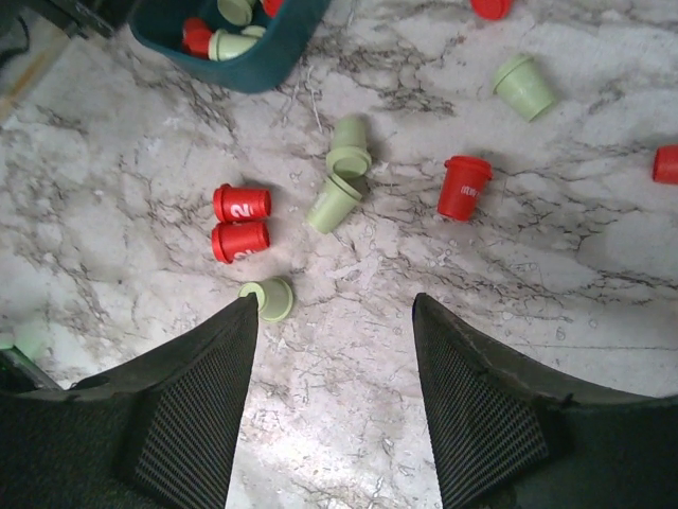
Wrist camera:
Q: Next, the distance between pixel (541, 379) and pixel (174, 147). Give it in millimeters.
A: ~415 mm
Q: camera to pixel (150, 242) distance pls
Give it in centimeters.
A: I'd say 39.9 cm.
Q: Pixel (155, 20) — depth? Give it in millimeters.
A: The camera is 395 mm from pixel (155, 20).
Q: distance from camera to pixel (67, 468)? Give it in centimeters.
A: Roughly 4.9 cm.
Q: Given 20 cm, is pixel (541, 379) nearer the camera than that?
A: yes
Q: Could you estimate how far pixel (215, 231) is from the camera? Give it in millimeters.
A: Approximately 340 mm.
